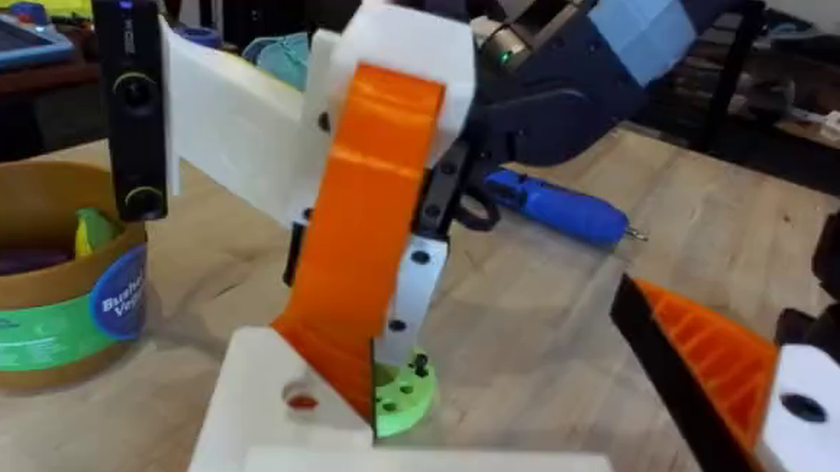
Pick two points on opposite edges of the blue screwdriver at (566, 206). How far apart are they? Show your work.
Physical size ≈ 4.2 cm
Endpoints: (557, 231), (572, 192)
Apparent size = √((572 - 557)² + (231 - 192)²) = 42 px
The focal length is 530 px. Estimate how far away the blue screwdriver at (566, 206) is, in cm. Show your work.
Depth = focal length × physical size / apparent size = 530 × 4.2 / 42 = 53.0 cm
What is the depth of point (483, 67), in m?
0.25
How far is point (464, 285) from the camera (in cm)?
46.6
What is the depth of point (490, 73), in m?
0.25
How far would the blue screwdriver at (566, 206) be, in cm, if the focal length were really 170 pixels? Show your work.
Depth = focal length × physical size / apparent size = 170 × 4.2 / 42 = 17.0 cm
